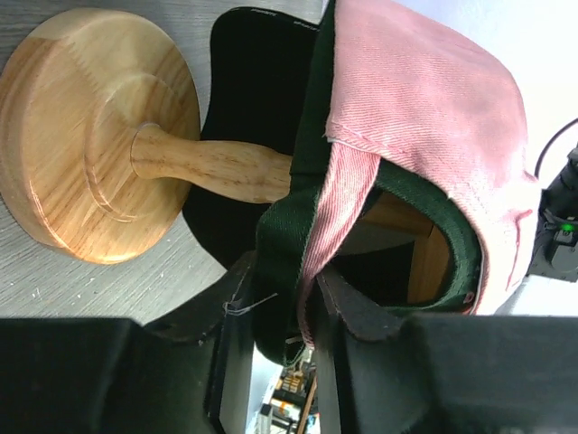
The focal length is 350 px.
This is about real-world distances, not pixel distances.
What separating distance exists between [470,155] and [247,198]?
0.394 ft

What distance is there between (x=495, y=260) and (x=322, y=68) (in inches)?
3.68

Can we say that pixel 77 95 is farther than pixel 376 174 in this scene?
Yes

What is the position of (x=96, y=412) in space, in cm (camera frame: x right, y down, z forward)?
(-1.7, 1.7, 3.1)

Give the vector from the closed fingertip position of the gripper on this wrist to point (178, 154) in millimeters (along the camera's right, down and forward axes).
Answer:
(-63, -55, 58)

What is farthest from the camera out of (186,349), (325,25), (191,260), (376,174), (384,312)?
(191,260)

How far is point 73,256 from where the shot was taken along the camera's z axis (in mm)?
197

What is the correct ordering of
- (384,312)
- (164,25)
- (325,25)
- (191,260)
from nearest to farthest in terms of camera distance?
(384,312) < (325,25) < (164,25) < (191,260)

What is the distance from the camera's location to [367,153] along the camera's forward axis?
0.361ft

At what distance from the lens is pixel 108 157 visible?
0.640 ft

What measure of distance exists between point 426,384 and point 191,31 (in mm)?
316

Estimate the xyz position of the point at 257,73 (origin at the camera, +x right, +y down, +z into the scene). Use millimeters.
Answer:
(-20, -94, 228)

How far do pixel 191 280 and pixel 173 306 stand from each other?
0.033 meters

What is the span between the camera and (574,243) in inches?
16.57

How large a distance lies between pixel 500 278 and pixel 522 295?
1.442ft

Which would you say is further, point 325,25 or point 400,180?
point 325,25

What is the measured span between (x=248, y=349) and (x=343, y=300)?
4.3 cm

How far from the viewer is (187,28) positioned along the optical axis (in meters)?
0.278

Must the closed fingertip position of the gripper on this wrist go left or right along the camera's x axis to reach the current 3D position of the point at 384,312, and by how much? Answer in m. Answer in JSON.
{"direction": "right", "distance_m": 0.026}

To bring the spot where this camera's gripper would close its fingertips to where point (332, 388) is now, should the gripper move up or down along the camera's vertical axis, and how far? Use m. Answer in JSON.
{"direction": "down", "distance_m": 0.021}

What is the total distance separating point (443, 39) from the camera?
5.68 inches

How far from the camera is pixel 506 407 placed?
30 millimetres

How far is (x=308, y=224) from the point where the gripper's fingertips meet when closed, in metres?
0.043

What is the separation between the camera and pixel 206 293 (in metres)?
0.099

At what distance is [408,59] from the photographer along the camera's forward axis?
12.8 cm

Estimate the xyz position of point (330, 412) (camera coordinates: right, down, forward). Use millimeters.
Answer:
(10, 47, 84)
